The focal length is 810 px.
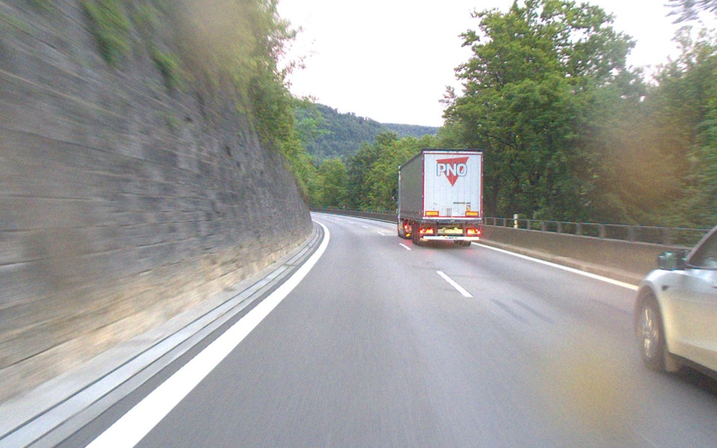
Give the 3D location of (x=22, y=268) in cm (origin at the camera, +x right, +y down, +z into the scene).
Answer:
(-281, 36, 683)

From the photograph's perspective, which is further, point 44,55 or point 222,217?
point 222,217

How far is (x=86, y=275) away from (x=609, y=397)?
515 cm

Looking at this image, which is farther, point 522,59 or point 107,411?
point 522,59

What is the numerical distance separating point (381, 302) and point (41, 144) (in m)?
7.03

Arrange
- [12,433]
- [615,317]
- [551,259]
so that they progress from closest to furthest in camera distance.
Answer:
[12,433], [615,317], [551,259]

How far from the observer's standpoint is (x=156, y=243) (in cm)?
1095

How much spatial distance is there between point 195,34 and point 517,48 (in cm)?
4099

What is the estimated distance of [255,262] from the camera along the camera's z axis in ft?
63.3

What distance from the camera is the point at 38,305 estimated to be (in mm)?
6947

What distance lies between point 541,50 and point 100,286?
56926 mm

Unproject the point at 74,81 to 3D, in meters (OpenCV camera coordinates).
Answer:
(-3.21, -1.53, 9.17)

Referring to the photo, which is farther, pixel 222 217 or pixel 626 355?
pixel 222 217

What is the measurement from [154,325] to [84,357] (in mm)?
2310

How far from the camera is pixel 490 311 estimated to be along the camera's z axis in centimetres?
1235

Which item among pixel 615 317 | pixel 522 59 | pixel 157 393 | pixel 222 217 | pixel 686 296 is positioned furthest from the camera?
pixel 522 59

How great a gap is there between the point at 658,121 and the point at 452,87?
2160cm

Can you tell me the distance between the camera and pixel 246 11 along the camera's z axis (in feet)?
52.1

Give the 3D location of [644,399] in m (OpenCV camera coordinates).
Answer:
(2.35, 1.38, 6.57)

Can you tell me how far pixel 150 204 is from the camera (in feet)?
36.5

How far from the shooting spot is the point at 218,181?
658 inches

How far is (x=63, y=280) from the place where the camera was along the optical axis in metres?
7.67

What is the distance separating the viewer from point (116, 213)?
9619mm
